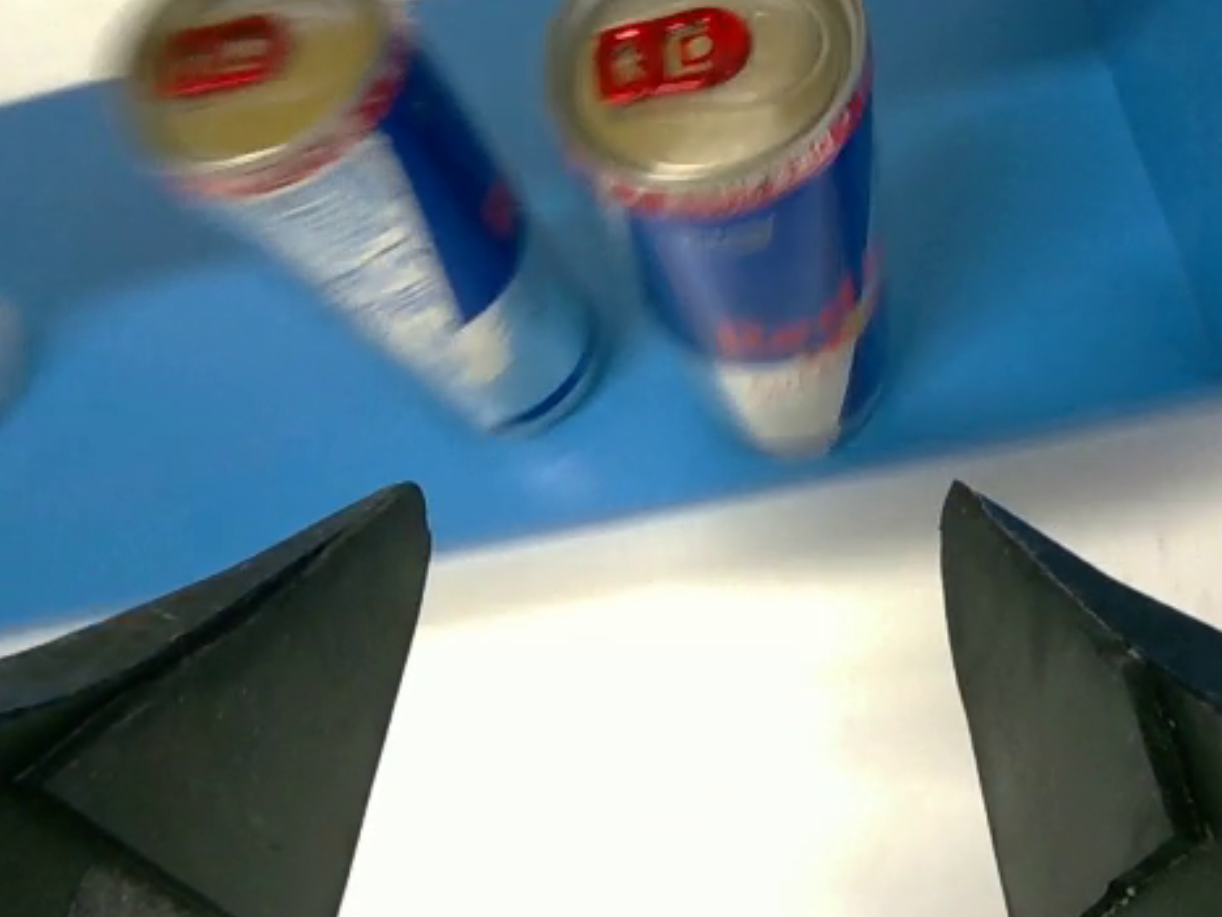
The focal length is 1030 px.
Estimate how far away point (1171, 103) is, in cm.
25.6
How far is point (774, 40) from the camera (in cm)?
15.4
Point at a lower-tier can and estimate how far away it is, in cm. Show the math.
Pixel: (708, 48)
Edges: (601, 193), (870, 180)
Apparent size = √((870 - 601)² + (193 - 180)²) = 269 px
Physical size ≈ 4.4 cm
Distance = focal length · physical size / apparent size = 1030 · 4.4 / 269 = 16.8 cm
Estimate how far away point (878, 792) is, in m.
0.246
